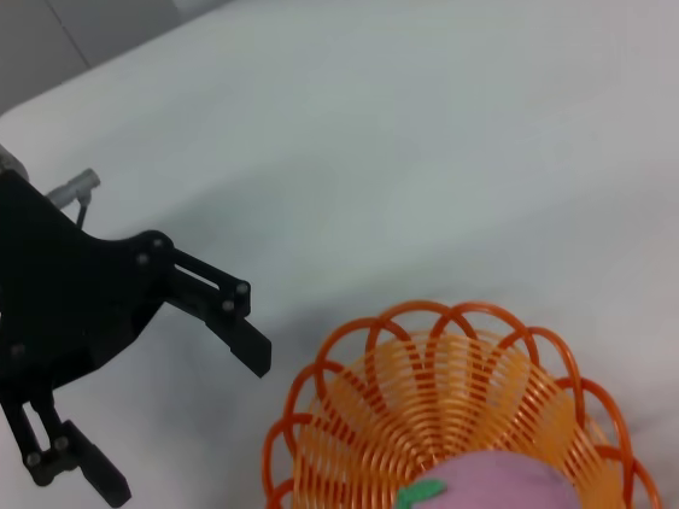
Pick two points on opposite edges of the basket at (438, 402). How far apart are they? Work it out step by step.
True size ≈ 12.1 cm
Edge pixels: (285, 404), (616, 404)
Size in the image = 616 - 285 = 331 px
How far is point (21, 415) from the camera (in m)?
0.278
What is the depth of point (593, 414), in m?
0.292
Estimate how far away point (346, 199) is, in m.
0.437
